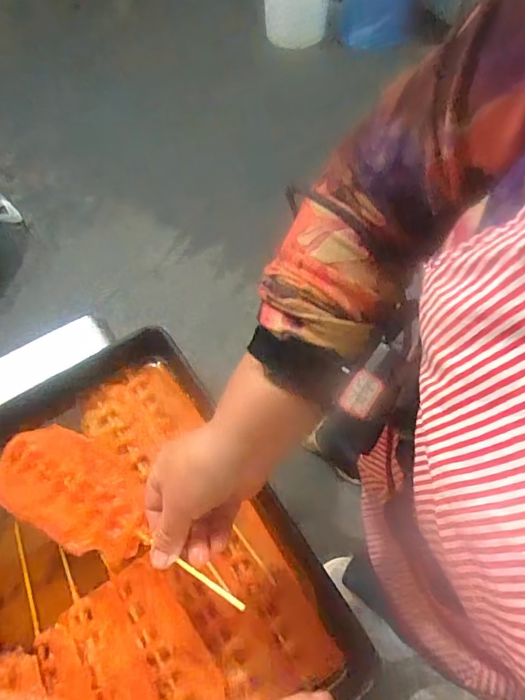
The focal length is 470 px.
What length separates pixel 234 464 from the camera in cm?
31.7

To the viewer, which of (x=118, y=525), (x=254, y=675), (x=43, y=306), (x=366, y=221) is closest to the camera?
(x=366, y=221)

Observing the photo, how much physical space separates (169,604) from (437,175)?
0.42m

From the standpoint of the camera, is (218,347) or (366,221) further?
(218,347)

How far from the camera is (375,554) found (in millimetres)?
428

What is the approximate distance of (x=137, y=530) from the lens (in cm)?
36.4

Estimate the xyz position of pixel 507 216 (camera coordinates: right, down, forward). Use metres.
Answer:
(0.105, -0.059, 0.201)

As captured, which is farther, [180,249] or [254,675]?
[180,249]

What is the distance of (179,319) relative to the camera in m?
1.63

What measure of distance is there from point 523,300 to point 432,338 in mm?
60

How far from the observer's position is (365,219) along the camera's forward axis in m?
0.30

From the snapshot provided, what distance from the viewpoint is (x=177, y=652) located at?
0.42m

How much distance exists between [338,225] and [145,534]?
27.0cm

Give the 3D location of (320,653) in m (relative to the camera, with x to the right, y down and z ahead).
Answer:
(0.050, 0.266, 0.426)

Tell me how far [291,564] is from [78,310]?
1406 mm

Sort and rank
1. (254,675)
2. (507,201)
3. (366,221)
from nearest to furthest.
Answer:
(507,201) < (366,221) < (254,675)

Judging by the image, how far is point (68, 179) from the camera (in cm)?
188.1

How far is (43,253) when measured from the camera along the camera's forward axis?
5.160 feet

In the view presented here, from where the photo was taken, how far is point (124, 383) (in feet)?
1.75

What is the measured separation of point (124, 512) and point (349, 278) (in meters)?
0.25

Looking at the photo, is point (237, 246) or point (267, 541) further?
point (237, 246)

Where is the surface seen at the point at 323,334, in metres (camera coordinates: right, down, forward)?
(0.039, -0.012, 0.306)

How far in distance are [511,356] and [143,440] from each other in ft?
1.30
